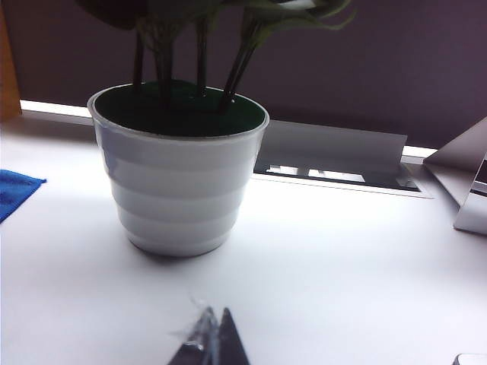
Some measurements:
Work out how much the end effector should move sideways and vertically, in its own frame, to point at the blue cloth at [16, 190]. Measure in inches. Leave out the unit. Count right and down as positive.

(-10.6, 5.0)

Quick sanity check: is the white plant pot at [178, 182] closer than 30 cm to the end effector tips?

Yes

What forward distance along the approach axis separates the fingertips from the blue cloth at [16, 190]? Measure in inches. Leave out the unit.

11.3

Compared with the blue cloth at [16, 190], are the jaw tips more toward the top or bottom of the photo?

Bottom

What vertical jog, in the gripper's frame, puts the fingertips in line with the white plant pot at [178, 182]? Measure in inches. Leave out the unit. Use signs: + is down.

2.3

